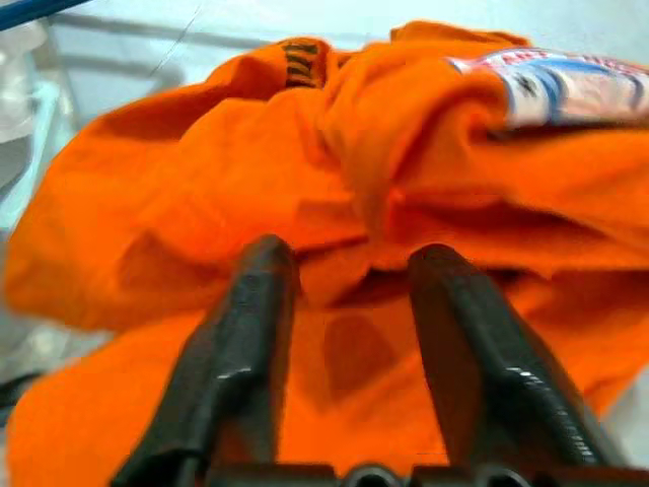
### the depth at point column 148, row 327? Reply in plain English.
Roughly 0.140 meters.

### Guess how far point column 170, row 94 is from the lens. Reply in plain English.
That's 0.190 meters.

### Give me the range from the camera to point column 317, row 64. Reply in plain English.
I'd estimate 0.221 meters.

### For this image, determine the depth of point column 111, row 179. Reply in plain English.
Point column 111, row 179 sits about 0.168 meters away.

